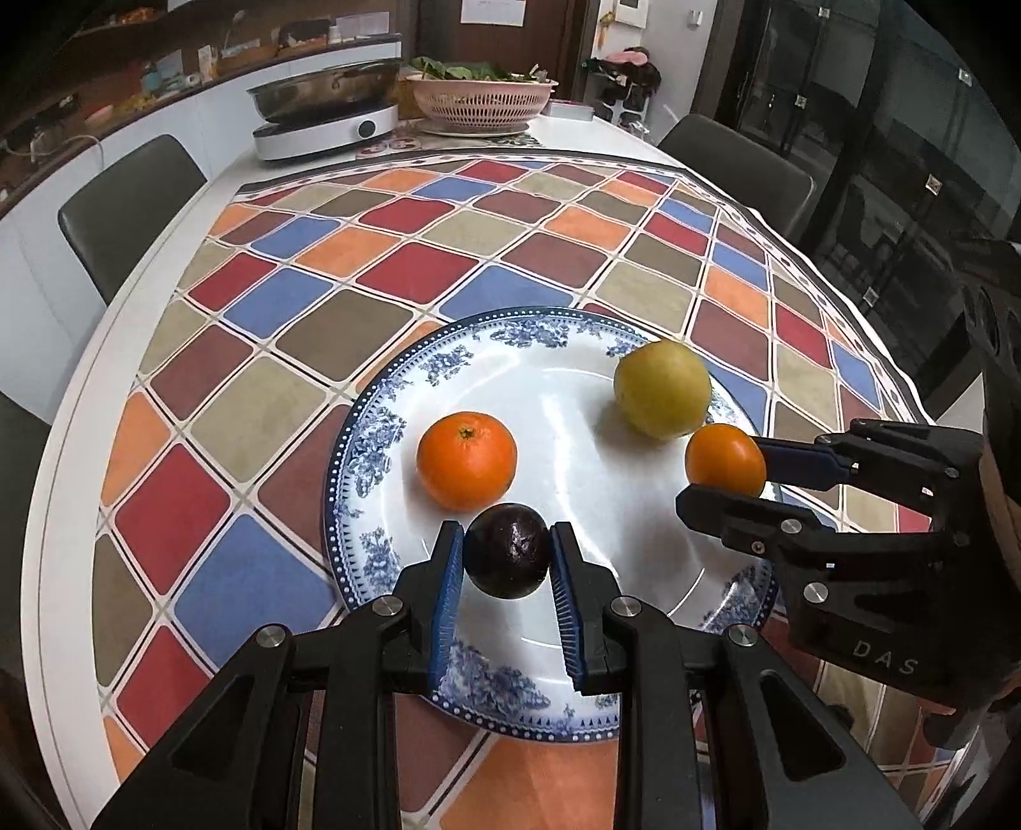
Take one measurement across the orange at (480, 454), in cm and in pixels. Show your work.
Actual size ≈ 4.0 cm
Edges: (420, 478), (514, 442)
Size in the image = √((514 - 420)² + (478 - 442)²) = 101 px
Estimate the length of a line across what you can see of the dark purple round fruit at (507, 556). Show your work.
Actual size ≈ 2.9 cm
Edges: (507, 503), (507, 598)
Size in the image = 598 - 503 = 95 px
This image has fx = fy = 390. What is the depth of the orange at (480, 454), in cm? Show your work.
Distance = focal length × actual size / size in the image = 390 × 4.0 / 101 = 15.4 cm
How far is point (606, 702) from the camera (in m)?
0.12
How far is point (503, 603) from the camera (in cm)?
14.2
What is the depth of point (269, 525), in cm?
15.2
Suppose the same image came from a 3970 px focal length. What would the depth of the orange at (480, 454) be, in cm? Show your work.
Distance = focal length × actual size / size in the image = 3970 × 4.0 / 101 = 157.2 cm
